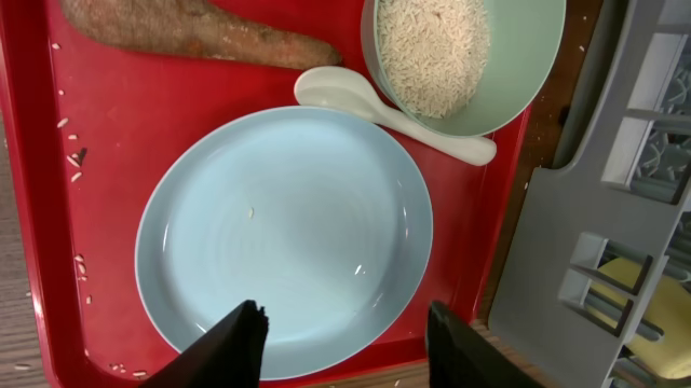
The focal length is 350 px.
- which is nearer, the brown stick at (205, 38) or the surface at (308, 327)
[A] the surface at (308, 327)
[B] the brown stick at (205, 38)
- B
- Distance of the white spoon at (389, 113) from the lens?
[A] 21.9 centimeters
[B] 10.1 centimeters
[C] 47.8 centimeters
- A
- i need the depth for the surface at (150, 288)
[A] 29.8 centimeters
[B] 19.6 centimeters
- B
